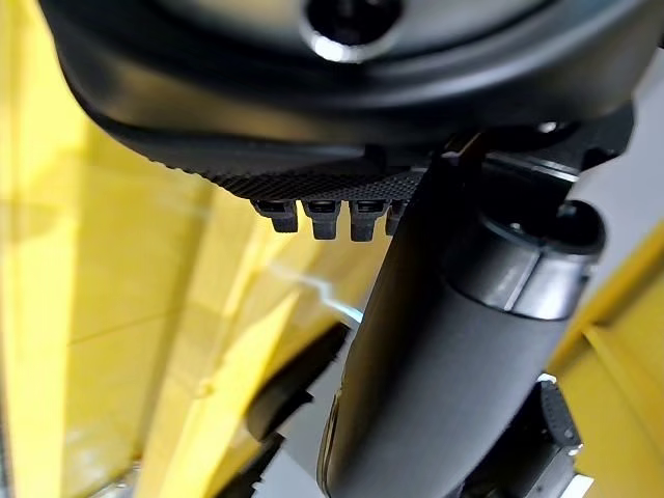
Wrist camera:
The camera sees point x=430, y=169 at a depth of 6.2 cm.
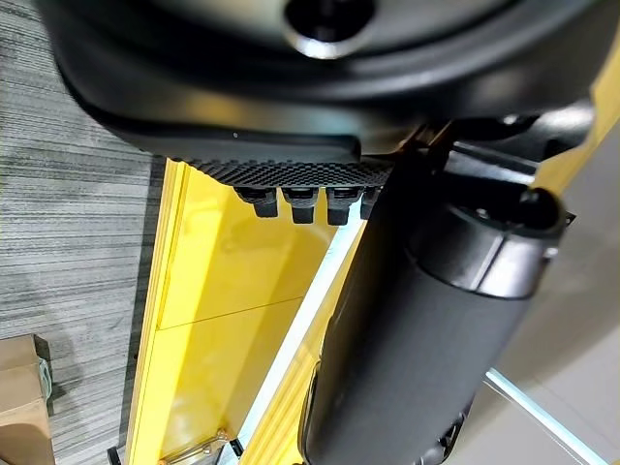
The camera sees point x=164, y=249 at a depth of 56.6 cm.
